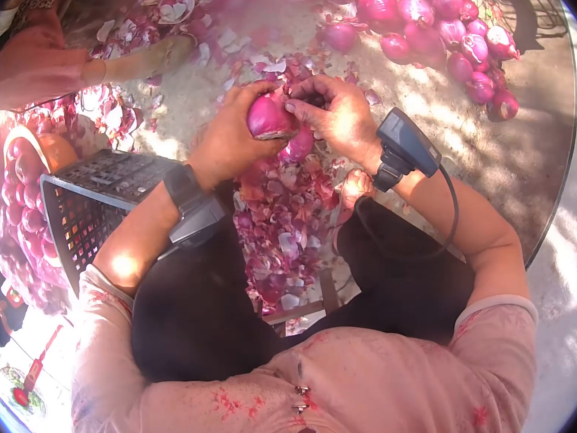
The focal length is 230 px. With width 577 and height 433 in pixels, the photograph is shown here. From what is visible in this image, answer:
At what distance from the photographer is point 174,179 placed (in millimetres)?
229

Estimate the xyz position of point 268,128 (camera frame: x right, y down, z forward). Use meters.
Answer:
(-0.023, -0.101, 0.250)

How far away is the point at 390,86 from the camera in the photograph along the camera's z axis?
1.534 feet

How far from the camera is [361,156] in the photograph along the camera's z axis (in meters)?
0.229

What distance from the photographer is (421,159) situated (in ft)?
0.601

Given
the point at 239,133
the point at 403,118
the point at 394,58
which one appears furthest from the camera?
the point at 394,58

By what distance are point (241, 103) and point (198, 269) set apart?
0.626ft

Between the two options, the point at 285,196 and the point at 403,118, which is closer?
the point at 403,118

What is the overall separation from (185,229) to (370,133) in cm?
21.7

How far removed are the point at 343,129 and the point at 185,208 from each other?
19.1 centimetres

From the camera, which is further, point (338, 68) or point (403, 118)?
point (338, 68)

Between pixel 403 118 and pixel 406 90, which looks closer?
pixel 403 118

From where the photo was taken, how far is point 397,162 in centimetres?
20.4

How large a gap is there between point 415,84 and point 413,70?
40 mm

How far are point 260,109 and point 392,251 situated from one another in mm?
261

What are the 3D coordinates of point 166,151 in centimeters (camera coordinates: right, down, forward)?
(-32.6, -17.3, 53.4)

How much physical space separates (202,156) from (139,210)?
0.326 ft

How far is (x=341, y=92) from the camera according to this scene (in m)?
0.211

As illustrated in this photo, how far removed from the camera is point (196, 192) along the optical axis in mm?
237

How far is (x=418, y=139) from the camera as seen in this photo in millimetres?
179

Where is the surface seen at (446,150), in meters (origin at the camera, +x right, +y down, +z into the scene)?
(0.468, -0.191, 0.538)

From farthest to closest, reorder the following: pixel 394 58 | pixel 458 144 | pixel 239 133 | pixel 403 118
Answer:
pixel 458 144
pixel 394 58
pixel 239 133
pixel 403 118

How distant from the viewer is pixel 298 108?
234 millimetres
